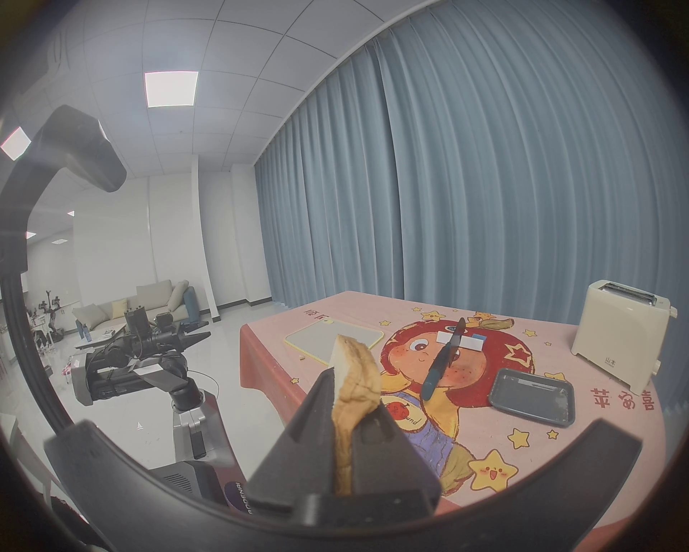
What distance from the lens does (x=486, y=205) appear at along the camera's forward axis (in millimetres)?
800

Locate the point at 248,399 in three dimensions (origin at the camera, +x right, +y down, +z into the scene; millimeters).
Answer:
(-708, 911, 1130)

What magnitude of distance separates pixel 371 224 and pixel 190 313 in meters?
2.96

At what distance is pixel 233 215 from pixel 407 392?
13.653ft

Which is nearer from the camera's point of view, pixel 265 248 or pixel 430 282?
pixel 430 282

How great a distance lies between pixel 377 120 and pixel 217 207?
11.394 feet

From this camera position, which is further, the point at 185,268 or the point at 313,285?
the point at 185,268

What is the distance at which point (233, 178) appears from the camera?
3137 mm

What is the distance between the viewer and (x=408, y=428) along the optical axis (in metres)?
0.21

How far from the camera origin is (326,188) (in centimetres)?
174.8

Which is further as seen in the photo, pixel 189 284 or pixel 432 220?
pixel 189 284

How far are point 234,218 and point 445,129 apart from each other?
12.583 feet

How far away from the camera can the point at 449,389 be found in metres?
0.27

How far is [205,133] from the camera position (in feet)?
6.15

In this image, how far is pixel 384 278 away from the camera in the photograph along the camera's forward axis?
1.42 meters

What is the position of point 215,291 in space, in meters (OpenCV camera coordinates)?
(-2.541, 0.292, 3.221)

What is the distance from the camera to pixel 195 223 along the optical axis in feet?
8.10
